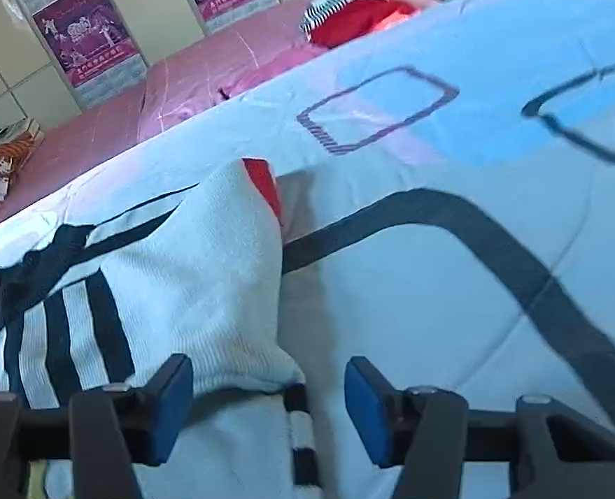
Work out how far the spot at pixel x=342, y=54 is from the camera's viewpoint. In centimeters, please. around 52.5 centimeters
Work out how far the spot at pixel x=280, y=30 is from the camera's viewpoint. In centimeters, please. around 162.7 centimeters
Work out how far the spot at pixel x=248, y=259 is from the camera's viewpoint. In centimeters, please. around 29.7 centimeters
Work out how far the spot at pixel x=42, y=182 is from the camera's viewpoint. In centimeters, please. around 156.8 centimeters
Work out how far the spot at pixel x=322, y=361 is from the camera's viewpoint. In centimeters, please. around 23.8 centimeters
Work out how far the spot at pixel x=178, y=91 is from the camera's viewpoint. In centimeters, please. around 148.4 centimeters
